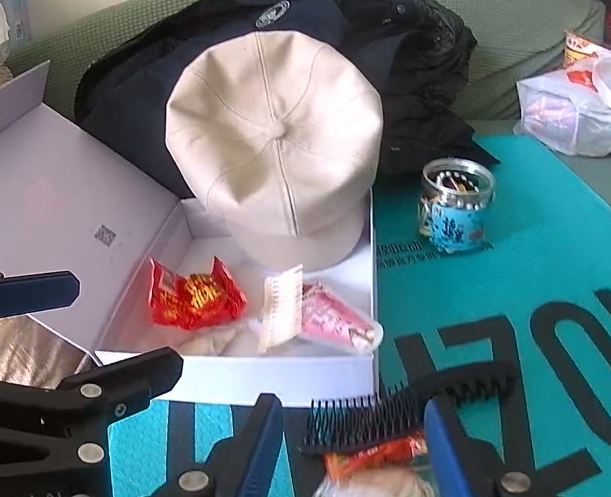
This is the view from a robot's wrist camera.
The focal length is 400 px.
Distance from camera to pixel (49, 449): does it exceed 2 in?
Yes.

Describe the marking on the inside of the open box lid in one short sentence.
There is a small, dark, square code that looks like a QR code.

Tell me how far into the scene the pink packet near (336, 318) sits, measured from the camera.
11.7 in.

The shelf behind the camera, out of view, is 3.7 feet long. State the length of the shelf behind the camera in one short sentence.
The shelf behind the camera is 3.7 feet long.

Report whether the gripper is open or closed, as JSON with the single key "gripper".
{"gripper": "open"}

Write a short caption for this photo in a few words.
Beige cap and packets in a white box

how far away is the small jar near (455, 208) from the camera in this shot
14.7 in.

